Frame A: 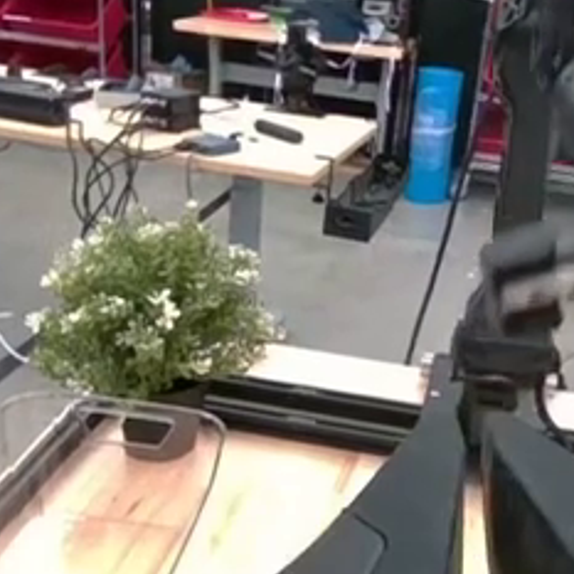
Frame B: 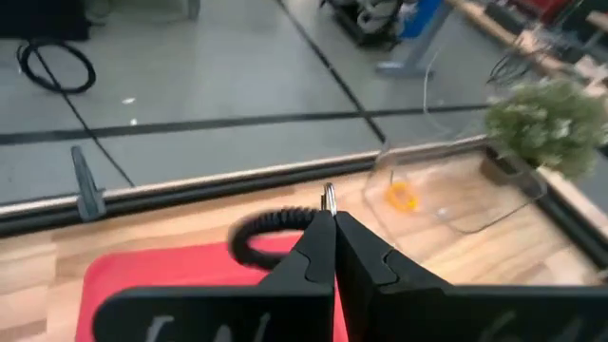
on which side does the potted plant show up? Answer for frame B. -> right
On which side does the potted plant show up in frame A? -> left
